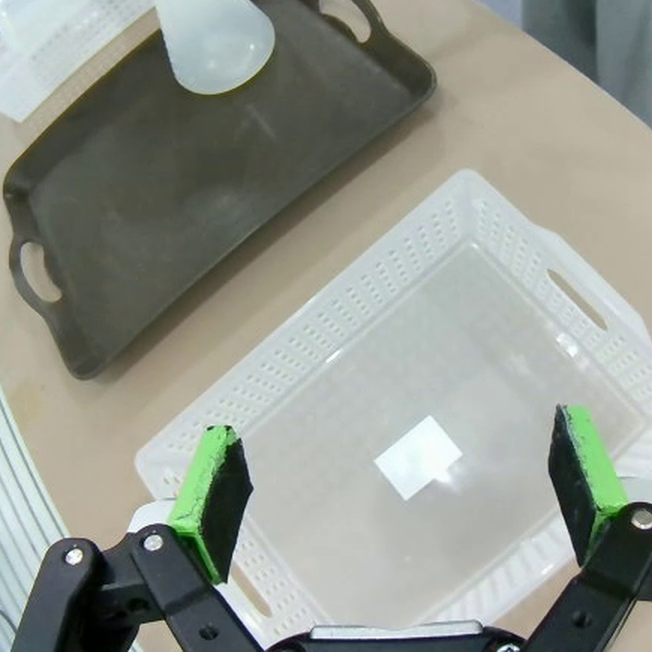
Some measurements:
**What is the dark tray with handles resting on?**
The dark tray is resting on a tan surface.

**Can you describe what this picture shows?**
A gripper with green and black fingertips is over a translucent plastic basket with a white square in it, near a dark tray with a whitish translucent object on it, all on a tan surface.

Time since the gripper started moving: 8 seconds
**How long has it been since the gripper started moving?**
8 seconds

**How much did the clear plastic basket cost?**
I can't tell the basket's price from the photo.

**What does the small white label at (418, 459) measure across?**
approximately 5.1 cm

